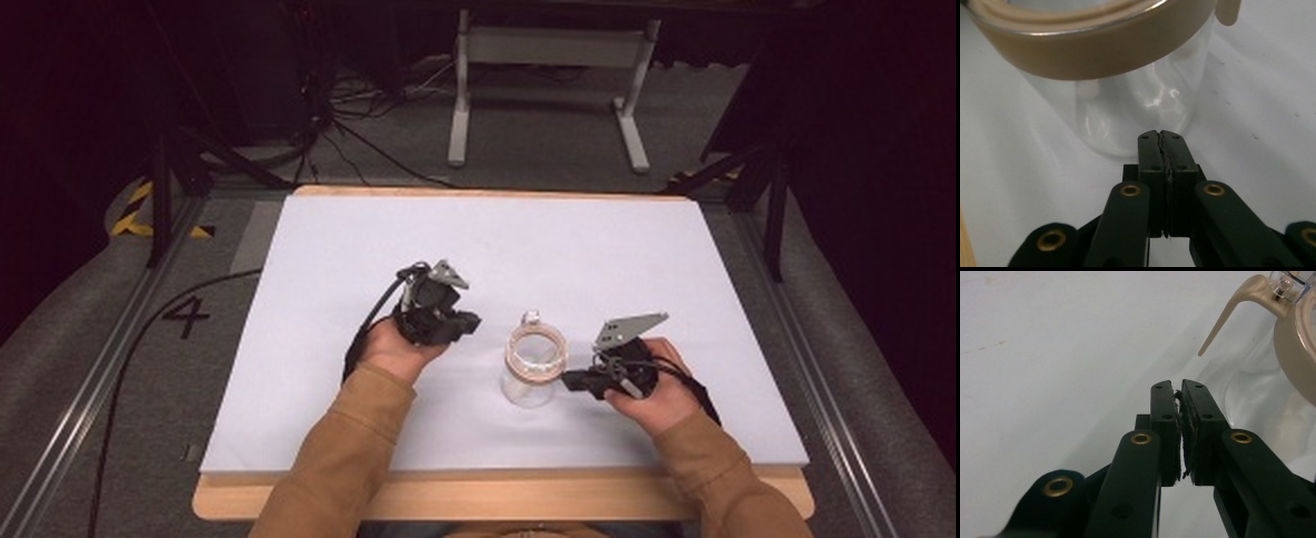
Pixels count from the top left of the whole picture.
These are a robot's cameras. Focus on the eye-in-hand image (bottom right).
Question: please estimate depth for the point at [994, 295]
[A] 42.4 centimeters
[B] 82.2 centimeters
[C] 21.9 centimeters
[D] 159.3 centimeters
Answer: C

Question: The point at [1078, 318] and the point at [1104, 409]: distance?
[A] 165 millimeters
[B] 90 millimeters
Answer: B

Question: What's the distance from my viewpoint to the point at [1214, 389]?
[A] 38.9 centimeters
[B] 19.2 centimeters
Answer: B

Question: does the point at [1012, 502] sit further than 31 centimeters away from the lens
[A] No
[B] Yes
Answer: A

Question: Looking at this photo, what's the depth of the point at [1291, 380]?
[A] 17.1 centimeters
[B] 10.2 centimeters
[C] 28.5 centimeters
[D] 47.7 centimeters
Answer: B

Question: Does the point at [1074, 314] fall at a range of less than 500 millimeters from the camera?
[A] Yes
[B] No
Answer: A

